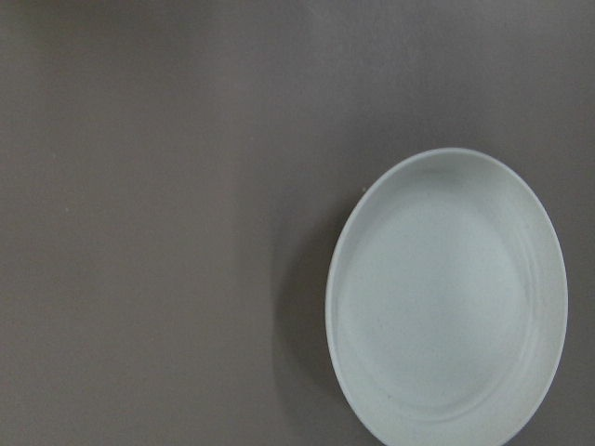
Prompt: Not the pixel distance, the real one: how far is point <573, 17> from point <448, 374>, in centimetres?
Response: 33.2 cm

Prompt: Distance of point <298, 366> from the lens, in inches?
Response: 10.4 in

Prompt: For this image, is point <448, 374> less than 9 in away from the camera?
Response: no

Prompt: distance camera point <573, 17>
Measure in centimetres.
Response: 38.3 cm

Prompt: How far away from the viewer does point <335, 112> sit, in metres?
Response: 0.283 m

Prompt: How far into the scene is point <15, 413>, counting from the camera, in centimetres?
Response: 20.6 cm

